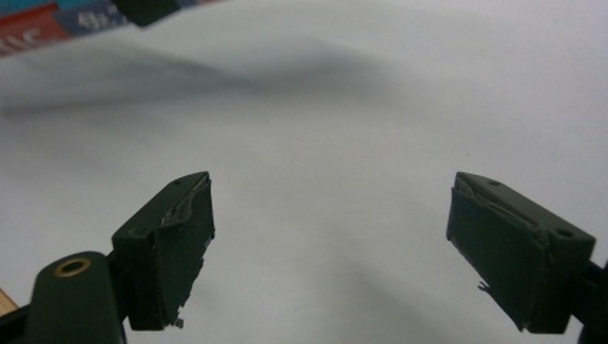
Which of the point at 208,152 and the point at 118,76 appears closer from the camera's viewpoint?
the point at 208,152

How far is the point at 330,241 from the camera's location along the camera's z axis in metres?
0.144

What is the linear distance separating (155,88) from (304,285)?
17.0 cm

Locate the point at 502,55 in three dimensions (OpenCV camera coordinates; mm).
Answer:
(145, -85, 226)

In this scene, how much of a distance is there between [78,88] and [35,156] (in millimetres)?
63

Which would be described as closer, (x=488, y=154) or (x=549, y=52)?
(x=488, y=154)

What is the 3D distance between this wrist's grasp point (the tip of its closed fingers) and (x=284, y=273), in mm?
48

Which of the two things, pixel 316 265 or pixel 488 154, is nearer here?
pixel 316 265

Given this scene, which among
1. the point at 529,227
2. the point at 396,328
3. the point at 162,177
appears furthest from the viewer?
the point at 162,177

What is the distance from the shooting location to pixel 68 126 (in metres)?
0.196

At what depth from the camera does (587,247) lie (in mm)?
60

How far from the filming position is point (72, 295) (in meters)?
0.054

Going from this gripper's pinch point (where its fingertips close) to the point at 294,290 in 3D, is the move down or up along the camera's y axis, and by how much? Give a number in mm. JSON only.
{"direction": "down", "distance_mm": 44}

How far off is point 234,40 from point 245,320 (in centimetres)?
20.8

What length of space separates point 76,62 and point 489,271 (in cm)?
29.6

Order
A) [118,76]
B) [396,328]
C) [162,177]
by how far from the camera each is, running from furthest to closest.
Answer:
[118,76]
[162,177]
[396,328]

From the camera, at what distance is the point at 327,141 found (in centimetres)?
18.1

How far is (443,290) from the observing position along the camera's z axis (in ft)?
0.426

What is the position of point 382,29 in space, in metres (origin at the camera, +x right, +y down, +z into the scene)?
(0.063, -0.115, 0.251)

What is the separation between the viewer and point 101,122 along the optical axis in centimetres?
19.7

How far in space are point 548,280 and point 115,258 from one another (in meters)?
0.090

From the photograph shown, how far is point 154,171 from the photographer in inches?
6.78

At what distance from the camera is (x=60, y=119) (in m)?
0.200

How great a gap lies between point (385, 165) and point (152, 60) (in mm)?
190

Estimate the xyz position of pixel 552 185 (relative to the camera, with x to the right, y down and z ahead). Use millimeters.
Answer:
(128, 7, 159)

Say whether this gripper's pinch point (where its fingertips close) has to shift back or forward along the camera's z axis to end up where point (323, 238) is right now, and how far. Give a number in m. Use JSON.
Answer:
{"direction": "forward", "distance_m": 0.033}

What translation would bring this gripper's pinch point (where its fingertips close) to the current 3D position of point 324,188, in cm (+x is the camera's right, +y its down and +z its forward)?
(0.2, 0.2, 4.9)
